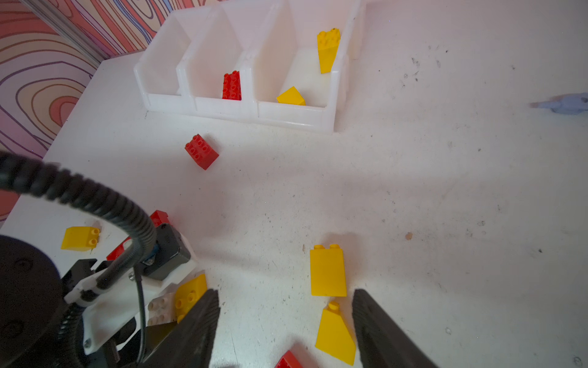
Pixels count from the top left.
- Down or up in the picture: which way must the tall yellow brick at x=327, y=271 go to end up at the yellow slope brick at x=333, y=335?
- down
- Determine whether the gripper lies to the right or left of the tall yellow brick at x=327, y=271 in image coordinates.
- left
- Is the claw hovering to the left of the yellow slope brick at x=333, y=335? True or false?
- true
